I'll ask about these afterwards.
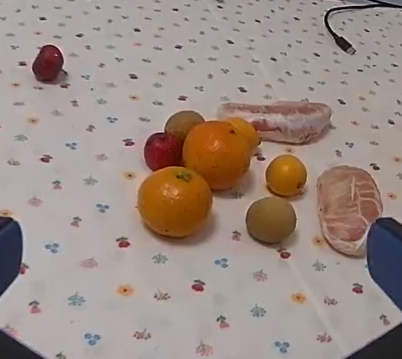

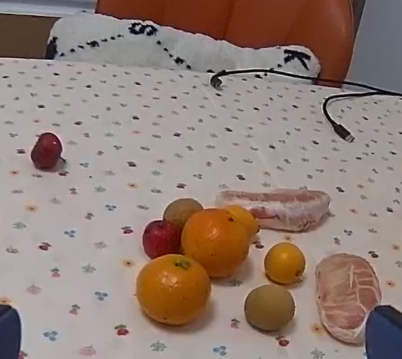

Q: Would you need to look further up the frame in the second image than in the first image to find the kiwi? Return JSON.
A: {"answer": "no"}
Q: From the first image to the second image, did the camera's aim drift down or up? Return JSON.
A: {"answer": "up"}
